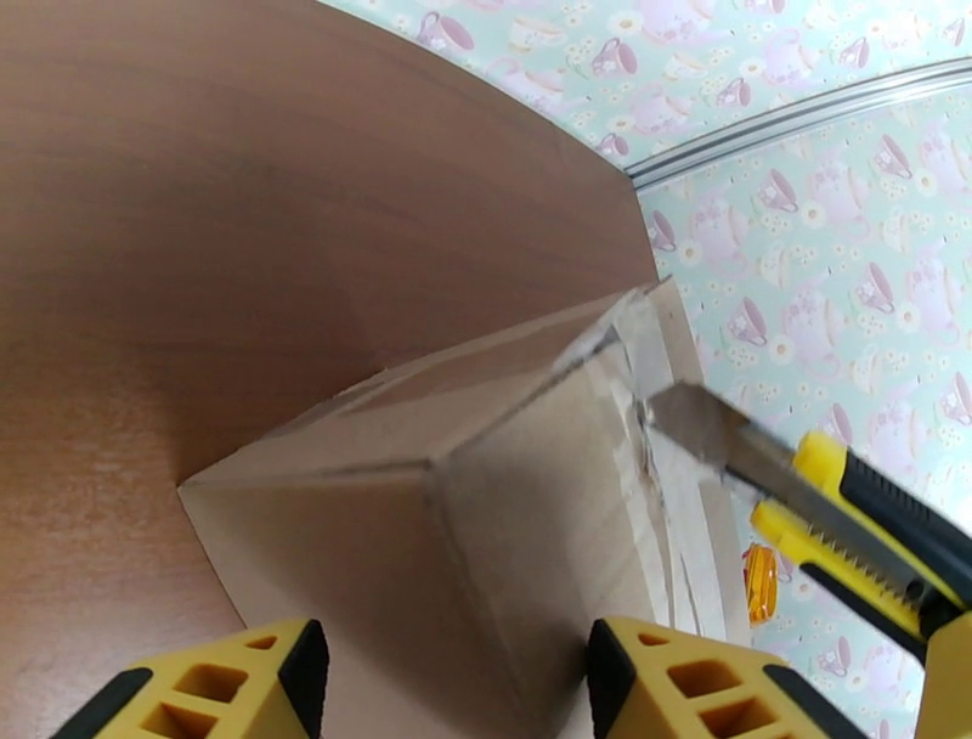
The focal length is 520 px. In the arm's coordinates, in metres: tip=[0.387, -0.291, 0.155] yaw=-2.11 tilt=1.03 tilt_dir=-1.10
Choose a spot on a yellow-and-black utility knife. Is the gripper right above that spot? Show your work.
Yellow-and-black utility knife: pixel (840, 511)
Spot straight below the gripper: (472, 633)
Offset right in the picture ≈ 0.057 m
Offset up in the picture ≈ 0.018 m
Picture right, in the arm's axes = (cos(yaw), sin(yaw)) = (cos(-2.11), sin(-2.11)) = (-0.513, -0.858)
Picture up, in the arm's axes = (-sin(yaw), cos(yaw)) = (0.858, -0.513)
Move = offset right × picture right + offset up × picture up = 0.057 × (-0.513, -0.858) + 0.018 × (0.858, -0.513) = (-0.014, -0.058) m
Goal = tip + move = (0.387, -0.291) + (-0.014, -0.058) = (0.373, -0.349) m
Distance to move = √((-0.014)² + (-0.058)²) = 0.060 m
Lined up (within 0.02 m)? 0.060 ≥ 0.02, so no
